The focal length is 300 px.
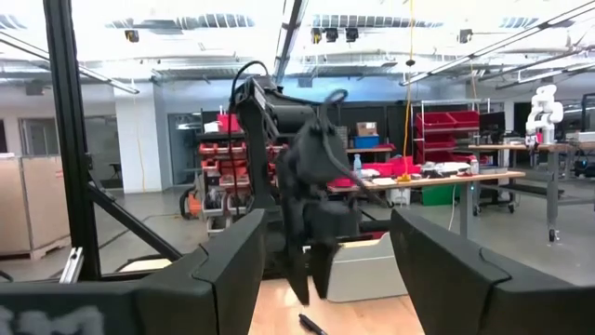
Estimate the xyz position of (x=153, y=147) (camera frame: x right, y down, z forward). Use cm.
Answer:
(-259.2, -38.5, 534.6)

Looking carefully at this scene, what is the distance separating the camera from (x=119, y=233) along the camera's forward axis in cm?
367.1

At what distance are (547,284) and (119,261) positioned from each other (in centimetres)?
347.1

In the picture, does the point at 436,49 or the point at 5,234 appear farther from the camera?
the point at 436,49

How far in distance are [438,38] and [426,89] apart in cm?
92.5

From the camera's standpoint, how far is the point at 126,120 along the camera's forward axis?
5.28 meters

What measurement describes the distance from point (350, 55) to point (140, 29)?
10.353 feet

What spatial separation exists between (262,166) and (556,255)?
3.29 metres

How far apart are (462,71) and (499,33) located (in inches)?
36.10

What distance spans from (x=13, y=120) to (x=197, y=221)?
3358mm

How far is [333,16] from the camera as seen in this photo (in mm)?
3947

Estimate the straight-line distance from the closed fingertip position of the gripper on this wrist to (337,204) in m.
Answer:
0.29

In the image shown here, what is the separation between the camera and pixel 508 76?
17.672 feet

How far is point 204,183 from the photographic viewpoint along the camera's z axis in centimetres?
234.9

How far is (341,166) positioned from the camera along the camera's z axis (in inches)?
13.90

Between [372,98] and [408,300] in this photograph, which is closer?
[408,300]

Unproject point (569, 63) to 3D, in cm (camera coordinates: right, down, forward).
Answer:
(464.0, -180.4, 510.0)

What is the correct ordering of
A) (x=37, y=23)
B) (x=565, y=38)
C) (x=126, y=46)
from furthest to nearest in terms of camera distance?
(x=565, y=38) > (x=126, y=46) > (x=37, y=23)

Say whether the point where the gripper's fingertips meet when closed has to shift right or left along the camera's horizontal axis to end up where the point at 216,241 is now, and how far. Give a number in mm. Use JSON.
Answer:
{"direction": "left", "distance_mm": 32}

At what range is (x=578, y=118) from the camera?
443.4cm

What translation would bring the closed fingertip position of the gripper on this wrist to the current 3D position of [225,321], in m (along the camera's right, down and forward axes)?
(-0.026, 0.014, -0.045)

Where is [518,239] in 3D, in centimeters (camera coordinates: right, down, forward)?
(231.3, 74.3, 313.2)

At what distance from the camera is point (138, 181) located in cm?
534.9

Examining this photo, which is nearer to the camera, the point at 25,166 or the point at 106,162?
the point at 25,166

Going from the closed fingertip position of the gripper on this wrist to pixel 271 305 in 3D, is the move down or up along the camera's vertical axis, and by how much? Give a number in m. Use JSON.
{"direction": "down", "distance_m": 0.233}

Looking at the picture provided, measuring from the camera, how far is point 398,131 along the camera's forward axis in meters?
4.66

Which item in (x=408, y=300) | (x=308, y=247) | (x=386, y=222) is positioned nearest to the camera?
(x=308, y=247)
